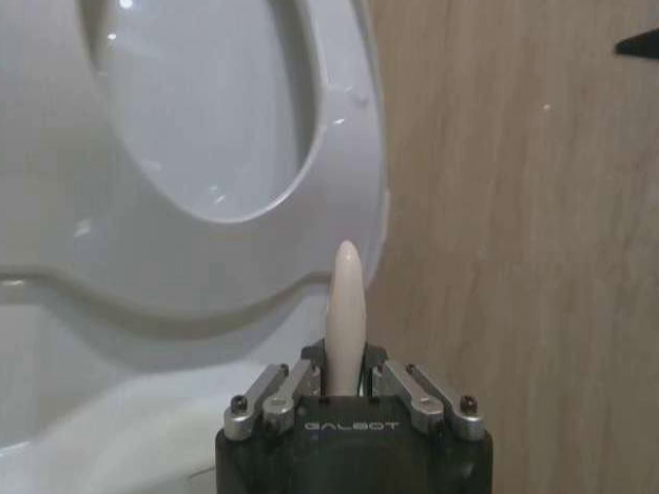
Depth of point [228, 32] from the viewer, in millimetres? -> 352
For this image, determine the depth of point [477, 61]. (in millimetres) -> 630
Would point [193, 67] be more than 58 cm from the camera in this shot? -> no
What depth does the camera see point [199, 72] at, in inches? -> 12.9
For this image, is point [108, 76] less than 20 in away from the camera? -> yes
